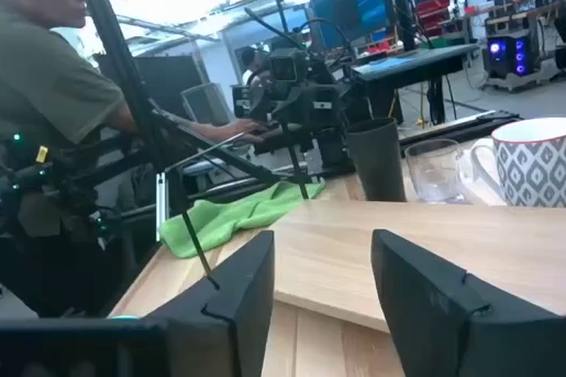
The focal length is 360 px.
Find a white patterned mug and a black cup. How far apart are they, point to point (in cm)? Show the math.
White patterned mug: pixel (537, 150), depth ≈ 36.4 cm
Black cup: pixel (372, 135), depth ≈ 50.5 cm
Offset across the image ≈ 14.3 cm
Depth offset = 50.5 − 36.4 = 14.1 cm
Distance = √(offset across the image² + depth offset²) = √(14.3² + 14.1²) = 20.1 cm
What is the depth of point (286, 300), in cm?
35.1
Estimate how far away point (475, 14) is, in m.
4.75
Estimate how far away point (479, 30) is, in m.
4.75
